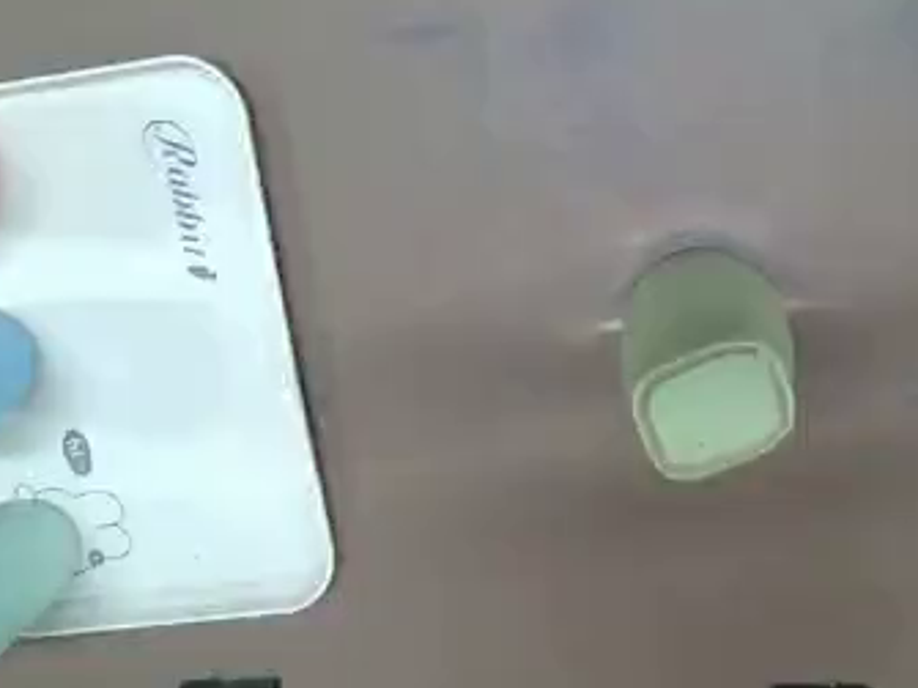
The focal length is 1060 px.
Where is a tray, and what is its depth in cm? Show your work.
Location: (124, 239)
Opposite edges: (41, 76), (149, 625)
Size in the image = sqrt((149 - 41)^2 + (625 - 76)^2) = 560 px
True size ≈ 30.9 cm
Depth = focal length * true size / size in the image = 1060 * 30.9 / 560 = 58.5 cm
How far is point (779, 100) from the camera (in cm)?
52.7
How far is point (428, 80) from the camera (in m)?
0.538
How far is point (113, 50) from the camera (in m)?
0.546
